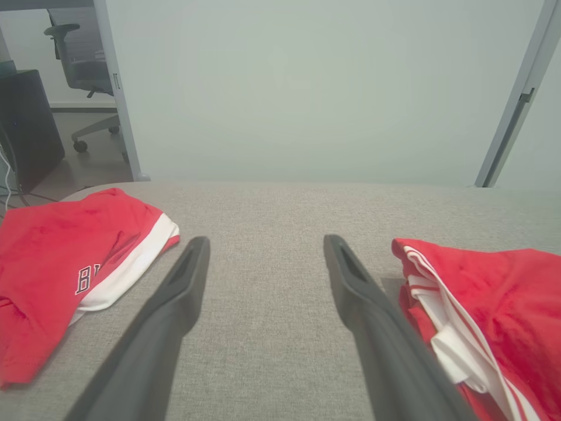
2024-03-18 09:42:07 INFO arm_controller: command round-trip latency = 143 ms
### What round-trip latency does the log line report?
143 ms

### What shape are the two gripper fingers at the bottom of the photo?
long and tapered, with rounded tips

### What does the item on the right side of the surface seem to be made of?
It seems to be made of soft fabric.

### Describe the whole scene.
Two red and white pieces of clothing lie on a grey surface, one on the left and one on the right, with two grey gripper fingers reaching in from the bottom. Behind the surface is a plain pale panel. Past its left edge, an office chair and a dark boxy object can be seen.

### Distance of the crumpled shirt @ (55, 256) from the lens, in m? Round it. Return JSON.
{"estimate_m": 0.26}

